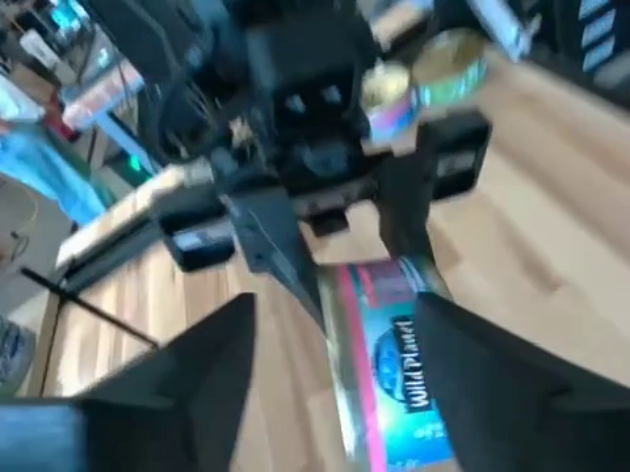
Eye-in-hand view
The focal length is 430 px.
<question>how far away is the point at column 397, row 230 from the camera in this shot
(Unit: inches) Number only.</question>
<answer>8.1</answer>
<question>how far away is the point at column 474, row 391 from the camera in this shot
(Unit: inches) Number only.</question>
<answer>3.0</answer>
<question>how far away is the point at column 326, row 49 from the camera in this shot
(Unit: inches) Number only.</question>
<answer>7.2</answer>
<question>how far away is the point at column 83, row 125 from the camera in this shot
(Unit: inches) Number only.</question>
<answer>59.5</answer>
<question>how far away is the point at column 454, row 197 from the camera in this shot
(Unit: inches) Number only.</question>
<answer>10.3</answer>
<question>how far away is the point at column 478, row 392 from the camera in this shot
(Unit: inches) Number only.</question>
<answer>3.0</answer>
